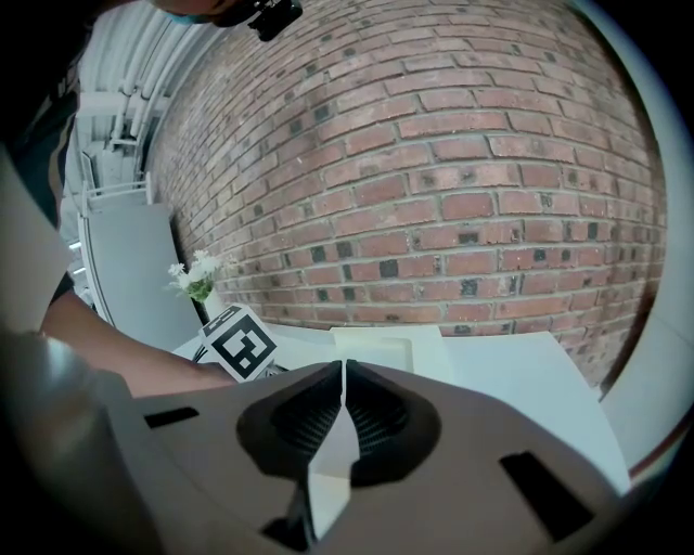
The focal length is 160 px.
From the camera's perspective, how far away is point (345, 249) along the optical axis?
394 millimetres

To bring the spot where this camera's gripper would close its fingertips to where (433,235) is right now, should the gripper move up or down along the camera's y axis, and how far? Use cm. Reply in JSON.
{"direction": "up", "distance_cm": 14.3}

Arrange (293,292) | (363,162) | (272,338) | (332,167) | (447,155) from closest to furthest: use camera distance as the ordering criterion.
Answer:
(272,338), (447,155), (363,162), (332,167), (293,292)

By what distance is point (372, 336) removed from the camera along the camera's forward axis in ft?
1.12

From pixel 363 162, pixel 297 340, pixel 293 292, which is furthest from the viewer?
pixel 293 292

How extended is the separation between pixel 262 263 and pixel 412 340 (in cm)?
49.7

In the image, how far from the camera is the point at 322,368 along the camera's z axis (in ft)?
0.31

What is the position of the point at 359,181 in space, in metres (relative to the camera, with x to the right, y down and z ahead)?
(0.029, -0.214, 0.327)

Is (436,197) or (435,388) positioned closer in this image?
(435,388)

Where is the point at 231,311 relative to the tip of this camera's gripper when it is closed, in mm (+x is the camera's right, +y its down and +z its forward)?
(-129, -15, 63)

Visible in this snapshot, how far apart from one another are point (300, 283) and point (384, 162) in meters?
0.38

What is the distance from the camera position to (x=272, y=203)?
0.43 meters

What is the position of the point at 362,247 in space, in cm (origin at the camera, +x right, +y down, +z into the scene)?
(3.8, -7.4, 37.5)

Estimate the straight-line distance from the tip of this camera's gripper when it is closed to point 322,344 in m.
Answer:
0.34

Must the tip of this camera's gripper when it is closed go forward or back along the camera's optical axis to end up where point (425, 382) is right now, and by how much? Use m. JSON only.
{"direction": "back", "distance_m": 0.035}

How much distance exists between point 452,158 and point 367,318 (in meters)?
0.42

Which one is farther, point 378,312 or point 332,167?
point 378,312

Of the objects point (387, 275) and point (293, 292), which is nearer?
point (387, 275)

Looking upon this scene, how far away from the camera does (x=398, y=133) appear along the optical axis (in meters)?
0.26

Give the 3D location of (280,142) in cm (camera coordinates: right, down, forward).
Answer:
(-18.0, -37.5, 35.3)

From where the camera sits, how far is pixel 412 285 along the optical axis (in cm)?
35.8

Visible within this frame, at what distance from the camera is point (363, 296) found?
1.359 feet

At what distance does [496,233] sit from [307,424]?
40.8 centimetres

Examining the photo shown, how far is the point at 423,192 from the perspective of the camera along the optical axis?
0.945 feet

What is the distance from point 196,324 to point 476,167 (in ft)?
4.62

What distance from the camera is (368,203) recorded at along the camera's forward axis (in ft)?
1.10

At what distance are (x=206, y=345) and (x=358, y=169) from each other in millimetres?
396
